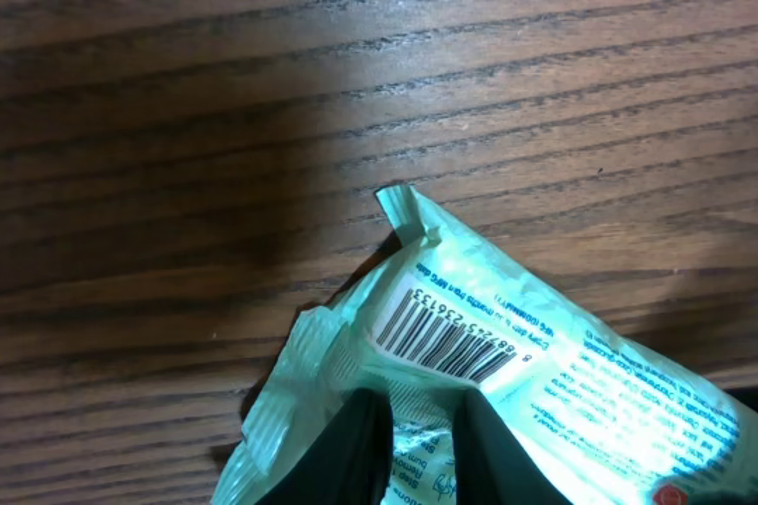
Q: How far from the tips of my gripper is the teal packet at (449,323)?
A: 2.4 centimeters
